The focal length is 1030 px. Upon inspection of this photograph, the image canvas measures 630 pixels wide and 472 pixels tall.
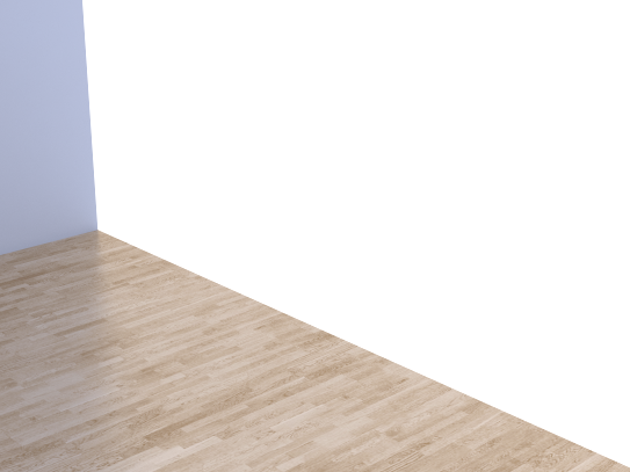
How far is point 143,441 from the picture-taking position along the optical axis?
2.72m

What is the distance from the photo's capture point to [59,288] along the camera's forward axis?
3727mm

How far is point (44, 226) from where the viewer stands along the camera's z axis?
416 cm

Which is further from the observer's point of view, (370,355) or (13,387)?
(370,355)

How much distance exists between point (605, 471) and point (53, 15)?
262 cm

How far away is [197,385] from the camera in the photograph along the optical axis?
303cm

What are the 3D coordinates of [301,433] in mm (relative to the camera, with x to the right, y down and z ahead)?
(-38, 537, 2785)

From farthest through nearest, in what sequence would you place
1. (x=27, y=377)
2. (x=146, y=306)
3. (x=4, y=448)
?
1. (x=146, y=306)
2. (x=27, y=377)
3. (x=4, y=448)

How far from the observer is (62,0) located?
396cm

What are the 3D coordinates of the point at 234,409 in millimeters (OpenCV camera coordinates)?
(-227, 494, 2898)

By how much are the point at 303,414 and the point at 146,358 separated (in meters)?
0.60

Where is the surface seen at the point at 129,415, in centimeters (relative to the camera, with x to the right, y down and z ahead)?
(-52, 51, 285)

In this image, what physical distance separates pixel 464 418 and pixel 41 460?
1160 mm

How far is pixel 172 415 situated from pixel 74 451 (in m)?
0.31

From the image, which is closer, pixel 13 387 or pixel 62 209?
pixel 13 387

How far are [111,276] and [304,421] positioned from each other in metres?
1.29

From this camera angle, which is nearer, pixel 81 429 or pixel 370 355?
pixel 81 429

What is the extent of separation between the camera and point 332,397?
117 inches

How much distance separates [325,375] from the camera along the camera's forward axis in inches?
123

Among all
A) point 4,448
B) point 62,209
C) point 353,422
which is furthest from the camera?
point 62,209

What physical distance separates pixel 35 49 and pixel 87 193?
0.65 meters

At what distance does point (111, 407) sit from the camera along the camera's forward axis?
289cm

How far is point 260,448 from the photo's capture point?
2706 mm
